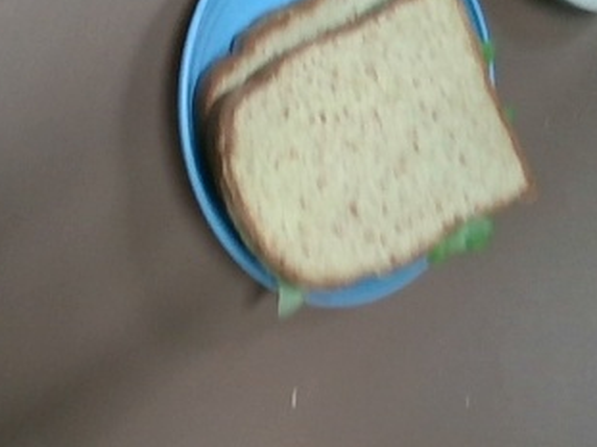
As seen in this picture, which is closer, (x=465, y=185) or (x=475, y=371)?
(x=465, y=185)

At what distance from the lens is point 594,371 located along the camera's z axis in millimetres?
577

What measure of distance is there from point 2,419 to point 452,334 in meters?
0.281

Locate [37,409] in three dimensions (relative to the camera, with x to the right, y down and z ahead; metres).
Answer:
(-0.118, 0.084, 0.322)

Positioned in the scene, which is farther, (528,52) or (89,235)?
(528,52)

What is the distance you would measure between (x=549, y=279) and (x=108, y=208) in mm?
329

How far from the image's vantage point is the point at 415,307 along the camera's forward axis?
46.0 centimetres

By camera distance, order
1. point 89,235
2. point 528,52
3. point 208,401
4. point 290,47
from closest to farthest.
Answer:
point 89,235 < point 290,47 < point 208,401 < point 528,52

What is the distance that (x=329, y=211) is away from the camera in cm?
34.8

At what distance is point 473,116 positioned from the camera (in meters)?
0.380

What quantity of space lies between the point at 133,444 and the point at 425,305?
0.655ft

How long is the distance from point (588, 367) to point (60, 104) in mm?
434

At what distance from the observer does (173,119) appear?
0.350 metres

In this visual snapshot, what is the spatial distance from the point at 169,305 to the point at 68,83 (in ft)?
0.382

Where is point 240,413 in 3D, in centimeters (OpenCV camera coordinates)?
(-3.1, 10.0, 39.0)

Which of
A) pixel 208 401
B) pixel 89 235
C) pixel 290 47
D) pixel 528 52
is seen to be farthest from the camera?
pixel 528 52

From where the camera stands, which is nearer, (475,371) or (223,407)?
(223,407)

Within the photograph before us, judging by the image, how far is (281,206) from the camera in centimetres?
33.9

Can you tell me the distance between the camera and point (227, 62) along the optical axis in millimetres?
347

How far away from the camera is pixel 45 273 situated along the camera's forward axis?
31.8 cm

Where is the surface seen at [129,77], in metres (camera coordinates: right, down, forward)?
(-0.077, -0.067, 0.333)

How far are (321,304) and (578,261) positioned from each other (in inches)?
9.13

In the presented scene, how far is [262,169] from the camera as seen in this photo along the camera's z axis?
0.337 metres
